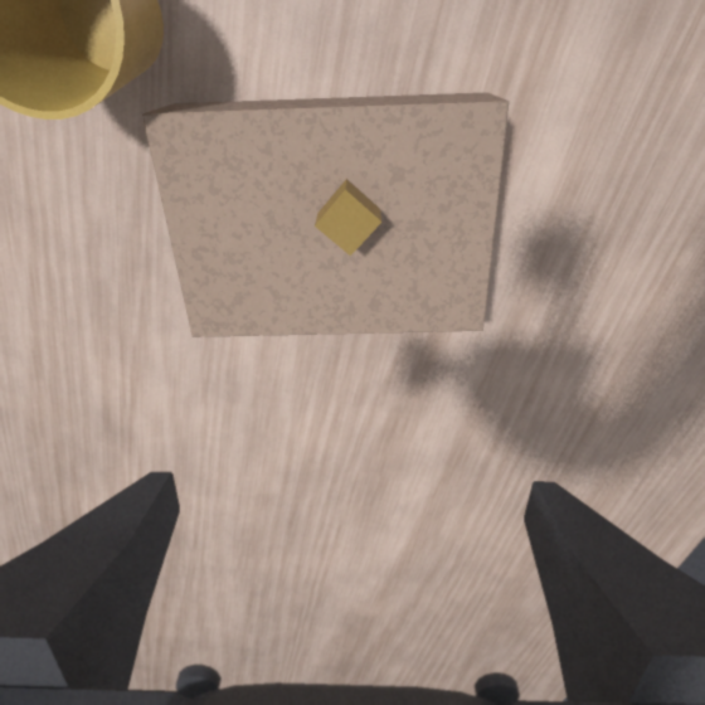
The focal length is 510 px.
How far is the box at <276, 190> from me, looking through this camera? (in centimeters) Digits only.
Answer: 25.0
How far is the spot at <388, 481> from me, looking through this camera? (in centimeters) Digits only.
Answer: 41.7
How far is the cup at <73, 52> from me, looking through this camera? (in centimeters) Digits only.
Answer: 25.4
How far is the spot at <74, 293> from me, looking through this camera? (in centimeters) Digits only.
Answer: 33.4
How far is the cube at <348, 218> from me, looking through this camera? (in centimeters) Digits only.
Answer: 23.4
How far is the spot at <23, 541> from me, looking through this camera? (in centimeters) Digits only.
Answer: 46.3
